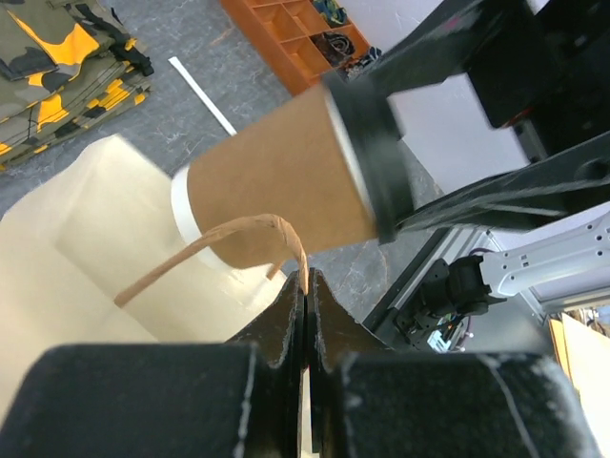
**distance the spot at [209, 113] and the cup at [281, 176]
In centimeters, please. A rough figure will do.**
50 centimeters

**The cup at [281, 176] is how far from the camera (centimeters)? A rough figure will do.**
16 centimeters

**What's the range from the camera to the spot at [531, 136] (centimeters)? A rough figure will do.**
19 centimeters

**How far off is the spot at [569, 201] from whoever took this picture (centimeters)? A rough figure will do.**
17 centimeters

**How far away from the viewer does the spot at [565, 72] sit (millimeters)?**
164 millimeters

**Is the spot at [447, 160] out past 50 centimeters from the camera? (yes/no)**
yes

